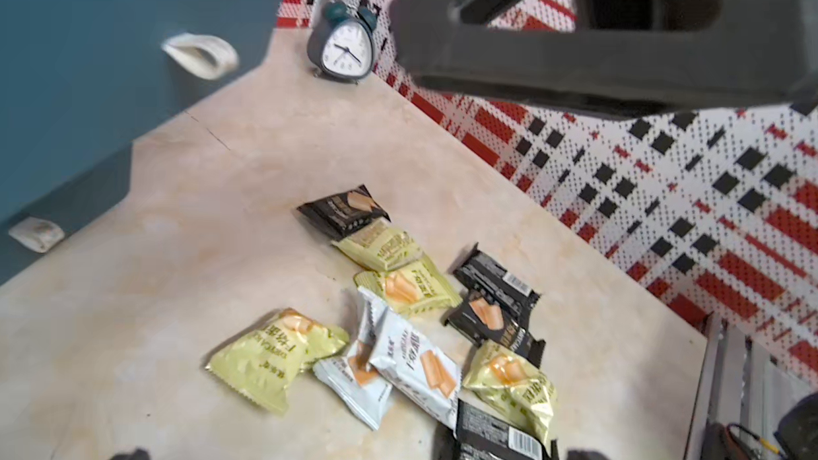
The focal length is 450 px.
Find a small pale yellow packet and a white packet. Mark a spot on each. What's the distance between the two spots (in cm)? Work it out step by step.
Small pale yellow packet: pixel (515, 389), depth ~ 33.1 cm
White packet: pixel (406, 358), depth ~ 30.1 cm
Offset across the image ~ 9.0 cm
Depth offset = 33.1 - 30.1 = 3.0 cm
Distance = sqrt(offset across the image**2 + depth offset**2) = sqrt(9.0**2 + 3.0**2) = 9.5 cm
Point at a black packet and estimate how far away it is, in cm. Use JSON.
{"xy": [480, 270], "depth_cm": 42.9}
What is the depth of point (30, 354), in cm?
25.1
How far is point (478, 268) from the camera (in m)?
0.431
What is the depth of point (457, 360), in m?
0.362
